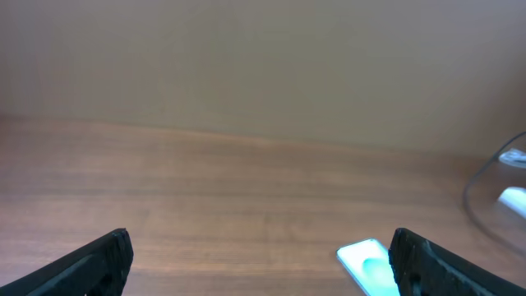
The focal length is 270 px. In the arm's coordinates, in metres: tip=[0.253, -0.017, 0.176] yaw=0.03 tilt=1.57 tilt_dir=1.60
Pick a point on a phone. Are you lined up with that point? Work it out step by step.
Phone: pixel (362, 256)
Spot straight below the gripper: below the image
Gap right in the image ≈ 0.158 m
Gap up in the image ≈ 0.179 m
Image right, in the arm's axes = (cos(yaw), sin(yaw)) = (cos(0.03), sin(0.03)) = (1.000, 0.030)
Image up, in the arm's axes = (-sin(yaw), cos(yaw)) = (-0.030, 1.000)
Move = gap right × image right + gap up × image up = 0.158 × (1.000, 0.030) + 0.179 × (-0.030, 1.000) = (0.153, 0.184) m
New position = tip + move = (0.253, -0.017) + (0.153, 0.184) = (0.406, 0.167) m
Distance to move = √(0.153² + 0.184²) = 0.239 m
Lined up (within 0.02 m)? 0.239 ≥ 0.02, so no
